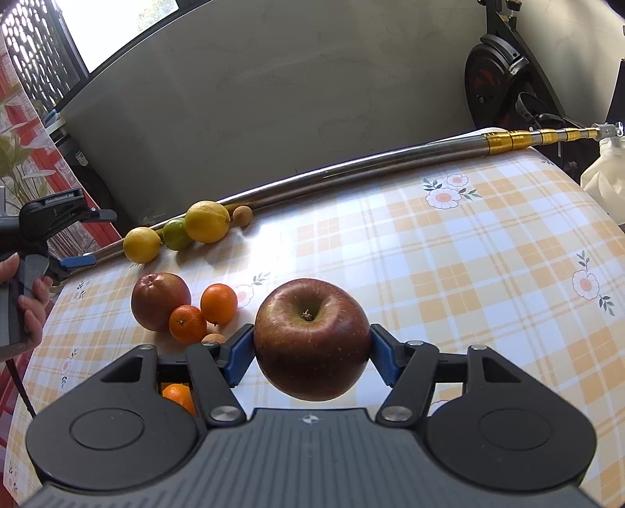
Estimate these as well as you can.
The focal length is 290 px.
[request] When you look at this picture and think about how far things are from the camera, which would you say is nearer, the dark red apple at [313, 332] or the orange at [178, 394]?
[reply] the dark red apple
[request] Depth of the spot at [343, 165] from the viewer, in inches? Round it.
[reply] 14 in
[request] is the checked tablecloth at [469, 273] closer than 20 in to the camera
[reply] yes
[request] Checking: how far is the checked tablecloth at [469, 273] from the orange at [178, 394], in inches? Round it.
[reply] 10 in
